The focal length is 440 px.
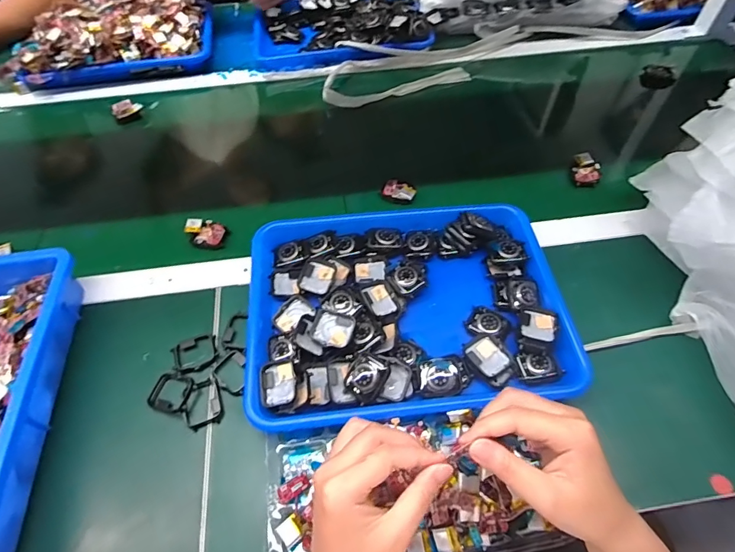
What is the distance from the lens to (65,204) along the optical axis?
1.428m

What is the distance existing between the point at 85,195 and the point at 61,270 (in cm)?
117.0

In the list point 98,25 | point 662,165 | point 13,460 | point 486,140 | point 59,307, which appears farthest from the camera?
point 486,140

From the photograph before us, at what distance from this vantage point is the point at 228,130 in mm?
1519

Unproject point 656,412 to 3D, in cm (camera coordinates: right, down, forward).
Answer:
(29.6, 14.0, 44.8)

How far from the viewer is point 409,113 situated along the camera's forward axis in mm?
1751

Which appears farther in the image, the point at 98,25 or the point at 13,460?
the point at 98,25

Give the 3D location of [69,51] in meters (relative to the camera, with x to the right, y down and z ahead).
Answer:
(-0.505, -0.380, 0.741)

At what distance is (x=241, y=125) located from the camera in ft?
5.003

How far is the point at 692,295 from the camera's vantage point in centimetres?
47.5

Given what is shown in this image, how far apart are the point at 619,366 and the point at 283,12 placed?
2.785ft

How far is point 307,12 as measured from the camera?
851 mm

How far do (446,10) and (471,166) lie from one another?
44.69 inches

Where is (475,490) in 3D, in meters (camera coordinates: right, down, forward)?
(0.092, 0.182, 0.371)

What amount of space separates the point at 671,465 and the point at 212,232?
1.871ft

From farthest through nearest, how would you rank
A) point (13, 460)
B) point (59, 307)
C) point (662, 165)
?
point (662, 165) → point (59, 307) → point (13, 460)

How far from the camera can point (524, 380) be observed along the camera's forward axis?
42.5 centimetres

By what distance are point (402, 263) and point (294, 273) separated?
0.122 m

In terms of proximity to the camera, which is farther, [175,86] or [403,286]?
[175,86]

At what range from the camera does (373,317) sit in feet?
1.480

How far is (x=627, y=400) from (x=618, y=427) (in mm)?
32

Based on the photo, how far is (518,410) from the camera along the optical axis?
0.299 m

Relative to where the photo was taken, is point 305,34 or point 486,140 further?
point 486,140
